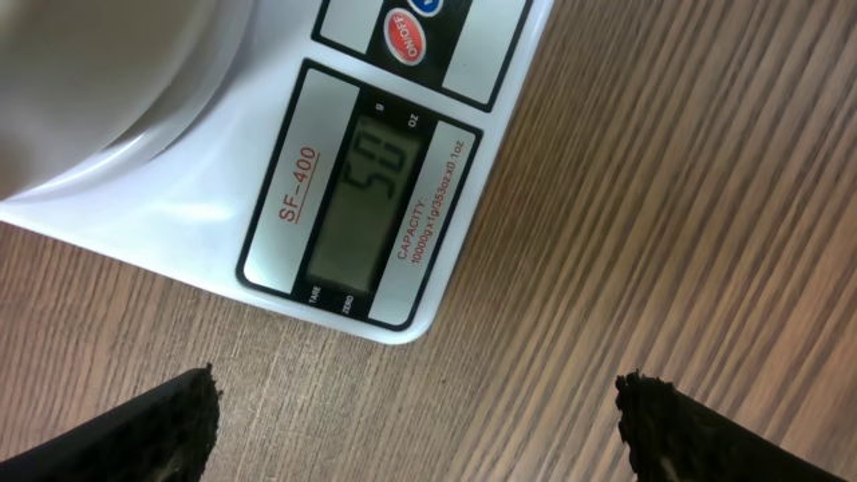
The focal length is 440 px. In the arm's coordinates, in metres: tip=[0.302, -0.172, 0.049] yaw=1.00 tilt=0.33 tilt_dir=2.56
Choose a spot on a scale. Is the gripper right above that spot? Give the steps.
Scale: pixel (299, 208)
Going straight down, the gripper lands at: (426, 330)
Offset right in the picture ≈ -0.037 m
Offset up in the picture ≈ 0.039 m
Picture right, in the arm's axes = (cos(yaw), sin(yaw)) = (cos(1.00), sin(1.00)) = (0.540, 0.841)
Picture up, in the arm's axes = (-sin(yaw), cos(yaw)) = (-0.841, 0.540)
Move = offset right · picture right + offset up · picture up = -0.037 · (0.540, 0.841) + 0.039 · (-0.841, 0.540) = (-0.053, -0.010) m
Goal = tip + move = (0.302, -0.172) + (-0.053, -0.010) = (0.249, -0.182) m
Distance to move = √((-0.053)² + (-0.010)²) = 0.054 m
Lined up (within 0.02 m)? 0.054 ≥ 0.02, so no
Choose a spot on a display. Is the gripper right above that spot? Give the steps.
Display: pixel (364, 208)
Going straight down, the gripper lands at: (426, 330)
Offset right in the picture ≈ -0.018 m
Offset up in the picture ≈ 0.039 m
Picture right, in the arm's axes = (cos(yaw), sin(yaw)) = (cos(1.00), sin(1.00)) = (0.540, 0.841)
Picture up, in the arm's axes = (-sin(yaw), cos(yaw)) = (-0.841, 0.540)
Move = offset right · picture right + offset up · picture up = -0.018 · (0.540, 0.841) + 0.039 · (-0.841, 0.540) = (-0.043, 0.006) m
Goal = tip + move = (0.302, -0.172) + (-0.043, 0.006) = (0.259, -0.166) m
Distance to move = √((-0.043)² + 0.006²) = 0.043 m
Lined up (within 0.02 m)? 0.043 ≥ 0.02, so no
